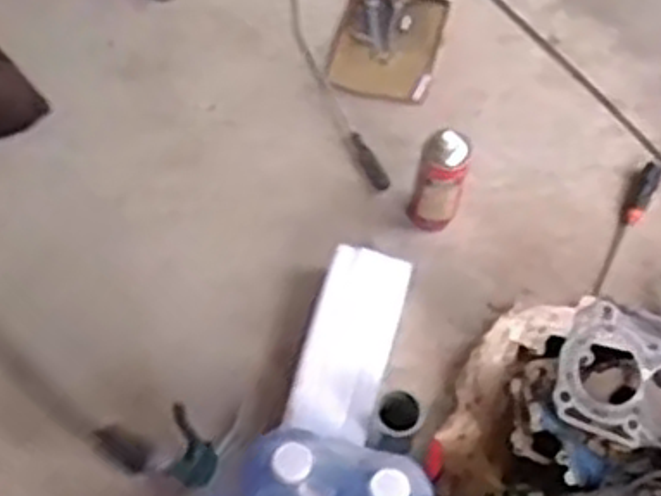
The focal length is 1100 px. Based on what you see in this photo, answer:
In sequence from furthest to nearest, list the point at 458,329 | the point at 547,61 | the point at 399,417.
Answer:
the point at 547,61, the point at 458,329, the point at 399,417

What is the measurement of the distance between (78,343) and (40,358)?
50 mm

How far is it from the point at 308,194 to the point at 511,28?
0.43m

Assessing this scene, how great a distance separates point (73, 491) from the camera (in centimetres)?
127.1

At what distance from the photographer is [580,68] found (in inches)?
64.57

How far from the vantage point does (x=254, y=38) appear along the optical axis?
1637 millimetres

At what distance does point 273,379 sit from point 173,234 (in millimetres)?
252

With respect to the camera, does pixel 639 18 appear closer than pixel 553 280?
No

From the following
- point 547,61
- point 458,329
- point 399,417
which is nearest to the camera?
point 399,417

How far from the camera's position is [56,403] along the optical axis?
4.366 feet

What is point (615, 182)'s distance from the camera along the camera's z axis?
1551mm

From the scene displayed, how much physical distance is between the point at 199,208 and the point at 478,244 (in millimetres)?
381

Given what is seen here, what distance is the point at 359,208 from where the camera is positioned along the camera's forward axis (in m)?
1.50

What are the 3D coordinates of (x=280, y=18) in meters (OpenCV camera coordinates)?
(-0.075, -0.346, 1.665)

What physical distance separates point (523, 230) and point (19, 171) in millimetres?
685

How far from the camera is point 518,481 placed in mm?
1277

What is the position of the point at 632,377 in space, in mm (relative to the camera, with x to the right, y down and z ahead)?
(336, 144, 1217)

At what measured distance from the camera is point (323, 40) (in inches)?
65.63

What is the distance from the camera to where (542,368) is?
1.25m

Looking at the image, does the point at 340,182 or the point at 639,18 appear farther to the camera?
the point at 639,18

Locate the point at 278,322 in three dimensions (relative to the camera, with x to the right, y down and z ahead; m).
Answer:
(-0.067, 0.096, 1.414)

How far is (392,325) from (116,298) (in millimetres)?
360
